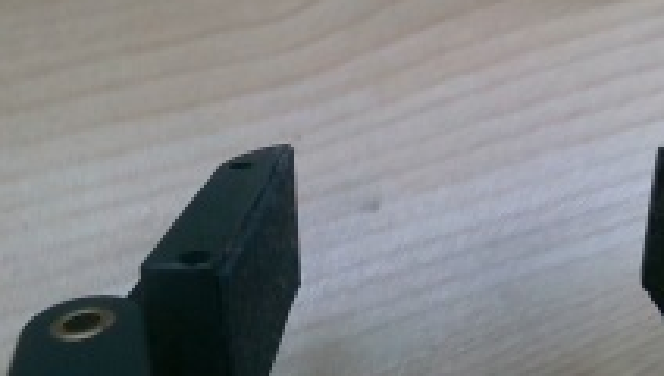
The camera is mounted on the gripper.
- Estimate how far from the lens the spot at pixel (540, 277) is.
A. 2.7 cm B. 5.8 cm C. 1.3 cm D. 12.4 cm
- D
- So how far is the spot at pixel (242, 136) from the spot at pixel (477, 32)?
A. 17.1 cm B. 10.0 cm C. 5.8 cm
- C
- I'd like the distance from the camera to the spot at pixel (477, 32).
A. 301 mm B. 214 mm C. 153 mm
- C
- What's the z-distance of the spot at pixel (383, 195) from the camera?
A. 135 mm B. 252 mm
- A
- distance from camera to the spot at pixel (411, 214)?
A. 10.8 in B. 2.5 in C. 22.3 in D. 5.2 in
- D
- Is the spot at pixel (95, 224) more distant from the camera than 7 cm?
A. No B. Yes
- B
